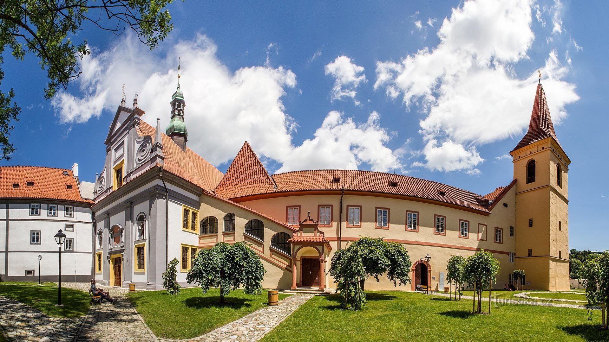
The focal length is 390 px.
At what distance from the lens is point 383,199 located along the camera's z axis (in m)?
29.5

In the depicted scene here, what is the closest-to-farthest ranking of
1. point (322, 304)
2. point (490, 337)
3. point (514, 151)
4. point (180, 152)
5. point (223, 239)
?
point (490, 337)
point (322, 304)
point (223, 239)
point (180, 152)
point (514, 151)

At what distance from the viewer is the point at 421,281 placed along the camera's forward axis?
98.5 ft

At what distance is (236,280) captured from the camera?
57.6 feet

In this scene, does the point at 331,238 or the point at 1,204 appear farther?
the point at 1,204

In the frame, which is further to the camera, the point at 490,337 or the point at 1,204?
the point at 1,204

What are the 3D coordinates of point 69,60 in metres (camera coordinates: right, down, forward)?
(-8.14, -3.82, 13.37)

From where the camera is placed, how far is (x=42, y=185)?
1446 inches

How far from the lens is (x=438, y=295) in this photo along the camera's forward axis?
81.6 ft

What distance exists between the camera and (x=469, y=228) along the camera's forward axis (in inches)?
1300

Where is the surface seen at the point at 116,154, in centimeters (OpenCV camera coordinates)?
(-1508, -131, 3092)

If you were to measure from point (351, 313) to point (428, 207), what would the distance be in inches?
654

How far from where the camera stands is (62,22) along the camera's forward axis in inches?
502

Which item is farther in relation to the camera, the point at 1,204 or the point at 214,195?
the point at 1,204

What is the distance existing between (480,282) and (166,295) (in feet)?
50.0

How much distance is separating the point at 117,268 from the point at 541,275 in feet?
115

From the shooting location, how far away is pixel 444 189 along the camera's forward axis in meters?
33.0

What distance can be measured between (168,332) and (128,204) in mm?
15920

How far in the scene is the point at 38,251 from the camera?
3431 centimetres

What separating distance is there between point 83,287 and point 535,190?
38.6 m

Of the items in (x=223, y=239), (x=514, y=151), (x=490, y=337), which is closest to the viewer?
(x=490, y=337)

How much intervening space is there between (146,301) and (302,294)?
854 cm

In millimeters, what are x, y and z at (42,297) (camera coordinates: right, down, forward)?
(-12009, 5812, 17656)
